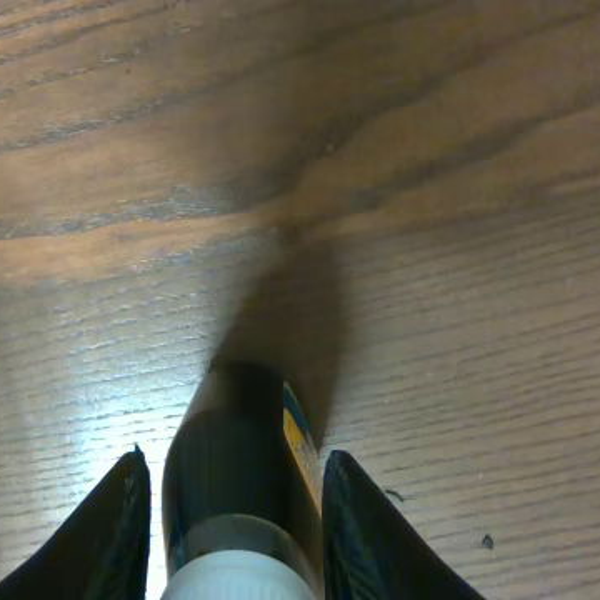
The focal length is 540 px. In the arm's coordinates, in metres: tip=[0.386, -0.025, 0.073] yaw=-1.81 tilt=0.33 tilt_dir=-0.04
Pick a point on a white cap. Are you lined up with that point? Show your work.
White cap: at (234, 574)
Where the gripper would land: (242, 466)
Offset right in the picture ≈ 0.001 m
Offset up in the picture ≈ -0.005 m
Picture right, in the arm's axes = (cos(yaw), sin(yaw)) = (cos(-1.81), sin(-1.81)) = (-0.237, -0.972)
Picture up, in the arm's axes = (-sin(yaw), cos(yaw)) = (0.972, -0.237)
Move = offset right × picture right + offset up × picture up = 0.001 × (-0.237, -0.972) + (-0.005) × (0.972, -0.237) = (-0.005, 0.000) m
Target = tip + move = (0.386, -0.025) + (-0.005, 0.000) = (0.381, -0.025) m
Distance to move = √((-0.005)² + 0.000²) = 0.005 m
Lined up (within 0.02 m)? 0.005 < 0.02, so yes
